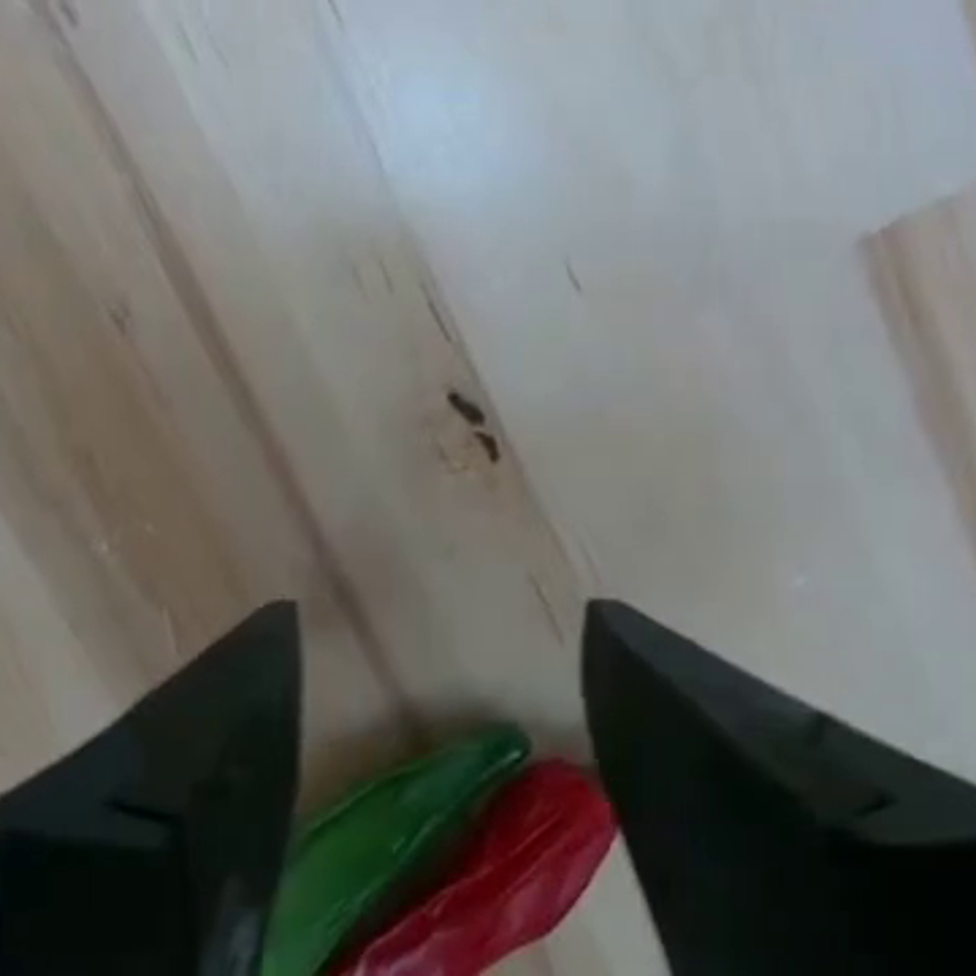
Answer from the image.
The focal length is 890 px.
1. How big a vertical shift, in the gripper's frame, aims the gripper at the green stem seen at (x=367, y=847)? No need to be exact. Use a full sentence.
In the wrist view, the vertical jog that puts the tool tip in line with the green stem seen at (x=367, y=847) is 3 centimetres down.
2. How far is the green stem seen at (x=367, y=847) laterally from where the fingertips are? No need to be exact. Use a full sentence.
For the fingers to line up with the green stem seen at (x=367, y=847), the hand should shift 1 centimetre to the left.
